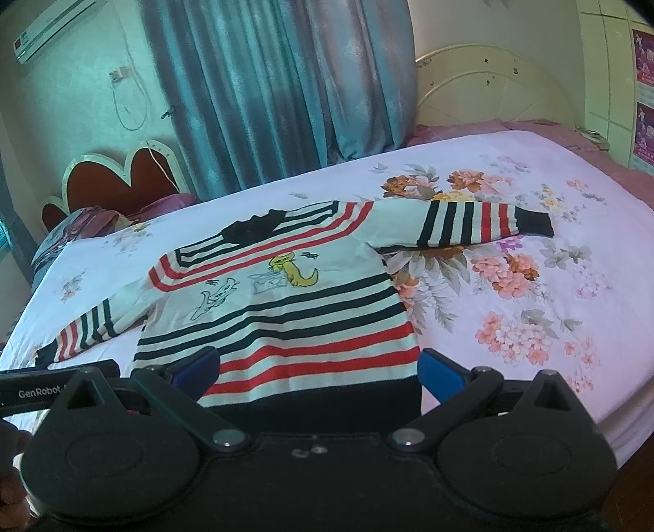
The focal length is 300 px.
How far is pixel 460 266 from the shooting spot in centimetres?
43.9

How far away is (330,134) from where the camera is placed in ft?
5.37

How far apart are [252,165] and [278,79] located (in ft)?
1.83

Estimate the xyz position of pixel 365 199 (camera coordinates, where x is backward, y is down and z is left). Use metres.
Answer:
(-0.663, -0.180, -0.099)

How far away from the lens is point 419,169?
2.368ft

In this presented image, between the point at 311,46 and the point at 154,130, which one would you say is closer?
the point at 311,46

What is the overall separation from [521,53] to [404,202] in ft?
6.59

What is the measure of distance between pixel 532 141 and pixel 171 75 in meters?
1.83

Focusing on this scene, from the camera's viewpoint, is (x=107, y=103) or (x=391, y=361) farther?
(x=107, y=103)

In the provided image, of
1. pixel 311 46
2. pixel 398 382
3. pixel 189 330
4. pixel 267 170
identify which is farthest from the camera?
pixel 267 170

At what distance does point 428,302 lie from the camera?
0.40 metres

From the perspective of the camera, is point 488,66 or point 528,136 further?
point 488,66

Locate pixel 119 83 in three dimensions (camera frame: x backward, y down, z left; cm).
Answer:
(-132.5, -125.4, 129.8)

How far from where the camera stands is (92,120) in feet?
4.66

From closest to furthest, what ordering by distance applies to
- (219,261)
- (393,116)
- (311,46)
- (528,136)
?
(219,261)
(528,136)
(311,46)
(393,116)

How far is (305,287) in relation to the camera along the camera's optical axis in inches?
18.65

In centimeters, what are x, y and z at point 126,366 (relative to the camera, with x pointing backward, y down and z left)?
(-42.0, 14.5, 32.6)

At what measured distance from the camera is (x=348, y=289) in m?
0.45

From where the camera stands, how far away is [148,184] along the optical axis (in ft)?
5.66

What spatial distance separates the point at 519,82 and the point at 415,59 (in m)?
0.89

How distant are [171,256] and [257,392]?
442 mm

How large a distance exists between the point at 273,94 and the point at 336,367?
1.65 meters

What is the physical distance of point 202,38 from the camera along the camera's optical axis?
3.992ft
